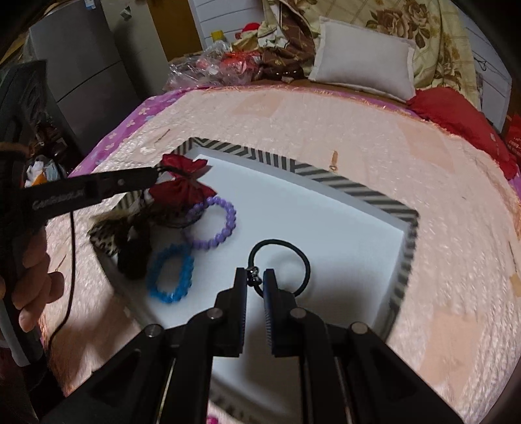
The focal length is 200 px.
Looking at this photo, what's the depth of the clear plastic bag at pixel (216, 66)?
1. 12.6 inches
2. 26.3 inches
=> 2. 26.3 inches
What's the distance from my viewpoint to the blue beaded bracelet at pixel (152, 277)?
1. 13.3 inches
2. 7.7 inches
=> 2. 7.7 inches
